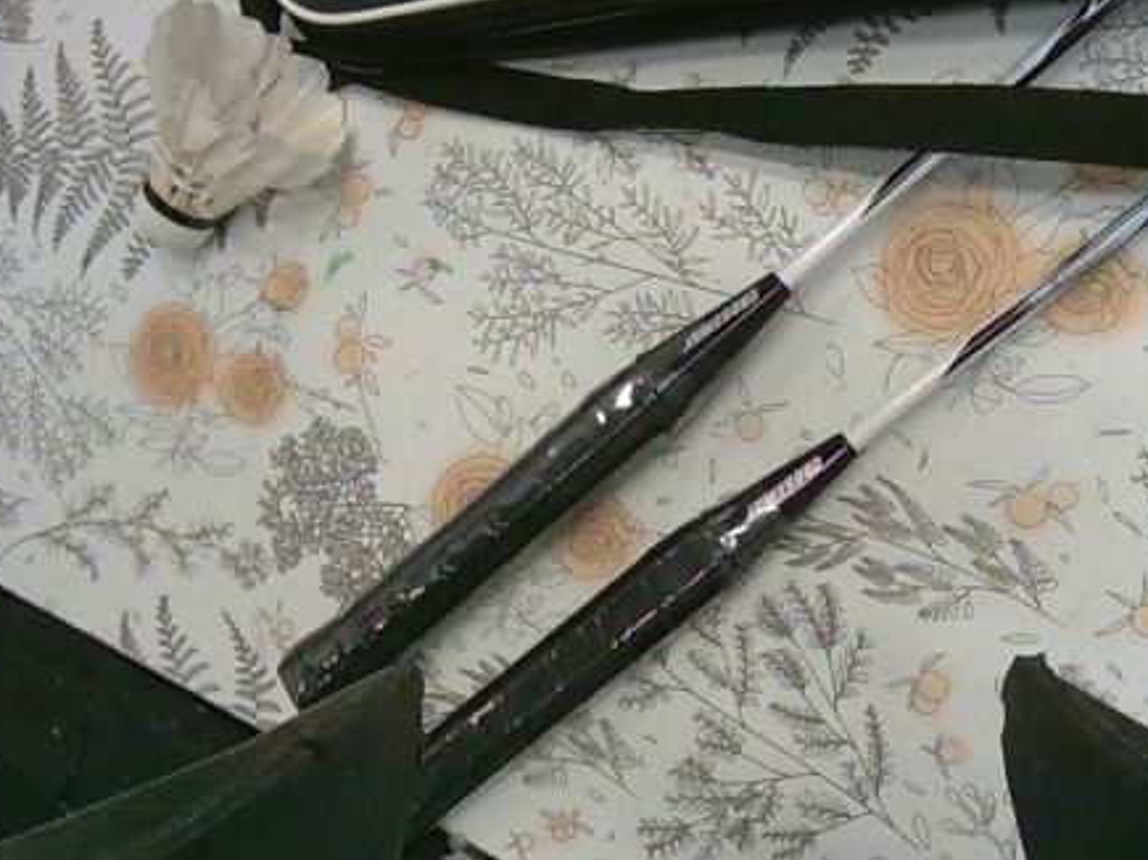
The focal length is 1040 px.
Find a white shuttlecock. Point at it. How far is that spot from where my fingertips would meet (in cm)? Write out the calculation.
Where the fingertips would meet: at (711, 688), depth ≈ 14.9 cm
White shuttlecock: at (220, 56), depth ≈ 35.6 cm
Ahead = object depth - fingertip depth = 35.6 - 14.9 = 20.7 cm
Right of the fingertips ≈ -17.3 cm
Down from the fingertips ≈ -19.2 cm
Total distance = √(ahead² + right² + down²) = √(20.7² + (-17.3)² + (-19.2)²) = 33.1 cm
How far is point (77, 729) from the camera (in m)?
0.404
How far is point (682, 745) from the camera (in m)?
0.336
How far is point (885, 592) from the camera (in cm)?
31.9
